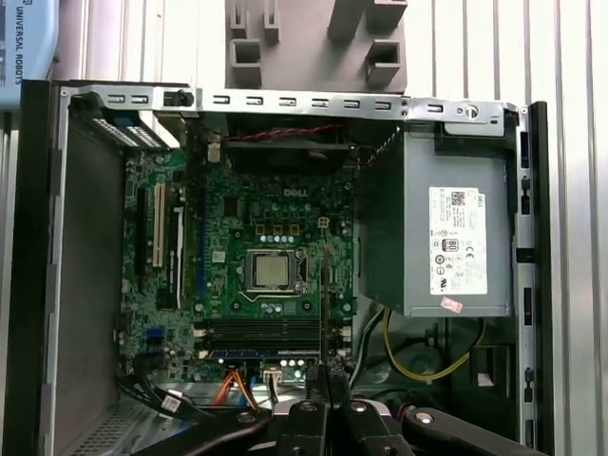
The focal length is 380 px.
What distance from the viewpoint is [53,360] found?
24.0 cm

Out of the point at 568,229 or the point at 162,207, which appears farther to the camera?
the point at 568,229

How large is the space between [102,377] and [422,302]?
0.30 metres

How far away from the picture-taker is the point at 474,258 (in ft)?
0.89

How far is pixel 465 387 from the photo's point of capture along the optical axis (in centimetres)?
34.8

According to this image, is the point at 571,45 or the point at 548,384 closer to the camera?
the point at 548,384

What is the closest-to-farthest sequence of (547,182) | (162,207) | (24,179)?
(24,179), (547,182), (162,207)

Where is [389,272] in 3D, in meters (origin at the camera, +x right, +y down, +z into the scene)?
(0.070, 0.032, 0.305)

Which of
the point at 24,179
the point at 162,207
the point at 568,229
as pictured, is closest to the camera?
the point at 24,179

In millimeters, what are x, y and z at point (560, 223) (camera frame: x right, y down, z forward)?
(308, -11, 446)

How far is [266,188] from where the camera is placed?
0.41m

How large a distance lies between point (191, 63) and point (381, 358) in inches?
15.46

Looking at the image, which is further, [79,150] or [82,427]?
[82,427]

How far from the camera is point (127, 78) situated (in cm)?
41.6

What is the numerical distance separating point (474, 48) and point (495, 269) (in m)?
0.31

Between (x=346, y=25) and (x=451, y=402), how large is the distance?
1.358ft

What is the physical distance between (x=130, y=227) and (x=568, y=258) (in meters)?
0.50

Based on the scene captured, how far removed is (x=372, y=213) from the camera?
1.184ft

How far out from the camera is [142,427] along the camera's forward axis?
12.89 inches

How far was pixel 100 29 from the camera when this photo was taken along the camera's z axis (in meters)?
0.42

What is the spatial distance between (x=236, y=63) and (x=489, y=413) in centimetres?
39.6

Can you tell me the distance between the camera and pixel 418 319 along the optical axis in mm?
421

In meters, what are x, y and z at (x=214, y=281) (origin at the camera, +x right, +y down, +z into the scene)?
(-0.093, 0.051, 0.397)
